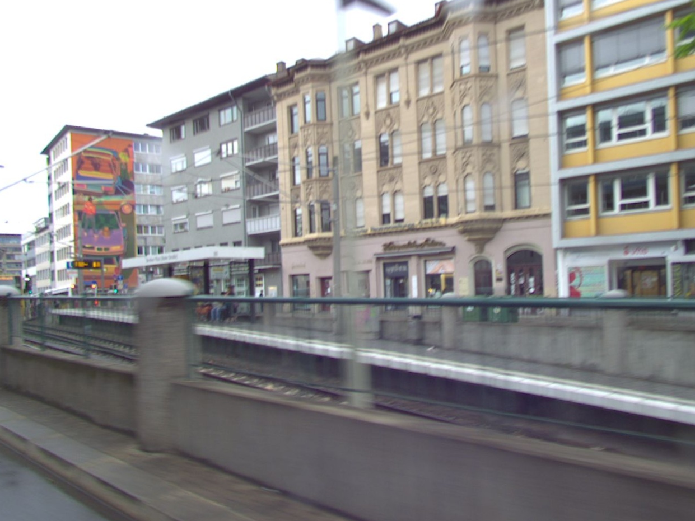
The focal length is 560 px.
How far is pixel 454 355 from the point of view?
1514 cm

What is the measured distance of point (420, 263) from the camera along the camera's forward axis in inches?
1334

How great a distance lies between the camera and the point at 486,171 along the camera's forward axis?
3019 cm

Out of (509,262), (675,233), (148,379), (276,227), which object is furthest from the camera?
(276,227)

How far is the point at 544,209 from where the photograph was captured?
28.5 m

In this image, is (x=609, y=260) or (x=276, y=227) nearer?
(x=609, y=260)

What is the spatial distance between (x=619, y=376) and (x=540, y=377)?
6.18 ft

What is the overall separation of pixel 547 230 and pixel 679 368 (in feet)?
58.1

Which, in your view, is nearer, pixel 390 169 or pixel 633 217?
pixel 633 217

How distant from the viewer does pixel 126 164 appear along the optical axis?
252ft

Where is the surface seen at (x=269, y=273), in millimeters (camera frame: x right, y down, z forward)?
(-5870, 1026, 42839)

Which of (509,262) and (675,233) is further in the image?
(509,262)

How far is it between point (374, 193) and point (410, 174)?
9.71ft

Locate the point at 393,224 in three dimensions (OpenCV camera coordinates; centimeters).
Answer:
(290, -220, 3482)

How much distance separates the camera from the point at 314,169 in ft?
126

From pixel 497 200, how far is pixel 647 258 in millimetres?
7950

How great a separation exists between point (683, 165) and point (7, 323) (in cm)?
2598

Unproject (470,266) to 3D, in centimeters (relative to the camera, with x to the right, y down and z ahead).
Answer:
(702, 31, 3153)

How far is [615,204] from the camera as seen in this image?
107ft

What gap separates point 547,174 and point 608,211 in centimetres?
359

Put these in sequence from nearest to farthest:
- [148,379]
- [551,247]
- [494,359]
[494,359]
[148,379]
[551,247]

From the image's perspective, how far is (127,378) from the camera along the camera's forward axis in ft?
56.5

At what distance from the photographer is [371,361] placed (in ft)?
47.5
